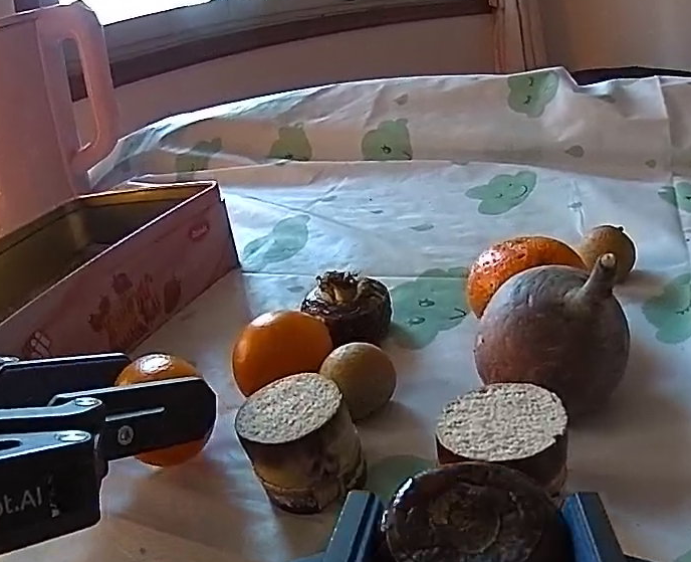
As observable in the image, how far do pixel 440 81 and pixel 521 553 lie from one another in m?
0.47

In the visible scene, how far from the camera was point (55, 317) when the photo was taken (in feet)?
0.80

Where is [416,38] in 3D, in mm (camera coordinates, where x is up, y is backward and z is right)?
(848, -2031, 216)

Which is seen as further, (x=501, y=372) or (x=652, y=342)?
(x=652, y=342)

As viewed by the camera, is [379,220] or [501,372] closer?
[501,372]

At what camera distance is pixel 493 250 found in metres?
0.23

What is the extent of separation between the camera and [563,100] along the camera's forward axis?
1.432 feet

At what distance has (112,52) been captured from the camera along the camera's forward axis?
1.33 metres

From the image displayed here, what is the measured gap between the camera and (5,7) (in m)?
1.06

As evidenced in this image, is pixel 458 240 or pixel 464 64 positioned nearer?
pixel 458 240

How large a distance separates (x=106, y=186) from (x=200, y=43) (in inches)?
38.49

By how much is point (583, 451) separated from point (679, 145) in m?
0.31

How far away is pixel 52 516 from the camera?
0.332 feet

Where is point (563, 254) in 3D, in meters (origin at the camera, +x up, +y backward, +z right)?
(0.010, -0.216, 0.079)

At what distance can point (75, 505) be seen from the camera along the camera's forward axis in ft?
0.35

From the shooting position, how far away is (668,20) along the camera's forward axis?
209.9 centimetres

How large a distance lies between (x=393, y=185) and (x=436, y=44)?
1.86 m

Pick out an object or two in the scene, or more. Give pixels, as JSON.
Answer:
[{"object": "dark water chestnut", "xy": [474, 561]}]
